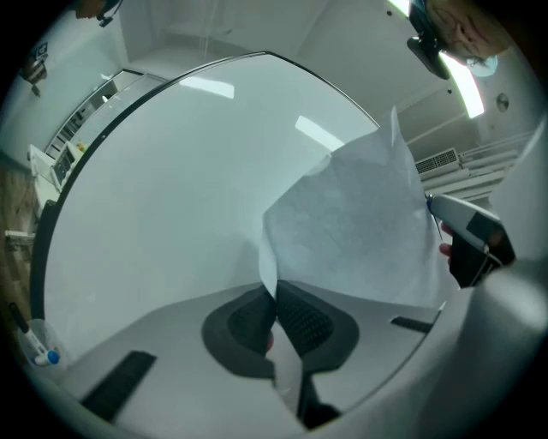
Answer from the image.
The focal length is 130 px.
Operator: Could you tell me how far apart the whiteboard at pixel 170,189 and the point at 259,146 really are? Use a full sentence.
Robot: The real-world distance between the whiteboard at pixel 170,189 and the point at 259,146 is approximately 9.3 cm.
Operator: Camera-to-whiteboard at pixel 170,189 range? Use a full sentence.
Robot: From the look of it, the whiteboard at pixel 170,189 is 8.9 cm from the camera.
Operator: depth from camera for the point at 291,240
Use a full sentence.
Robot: The point at 291,240 sits 12.1 cm from the camera.
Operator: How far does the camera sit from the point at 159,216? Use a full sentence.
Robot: The range from the camera to the point at 159,216 is 8.3 cm.
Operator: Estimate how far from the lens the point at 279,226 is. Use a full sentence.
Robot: The camera depth at the point at 279,226 is 12.0 cm.
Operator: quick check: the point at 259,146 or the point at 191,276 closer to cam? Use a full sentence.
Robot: The nearer to the camera, of the point at 259,146 and the point at 191,276, is the point at 191,276.
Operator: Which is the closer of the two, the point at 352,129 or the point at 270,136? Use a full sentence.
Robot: The point at 352,129 and the point at 270,136 differ in depth, and the closer of them is the point at 270,136.
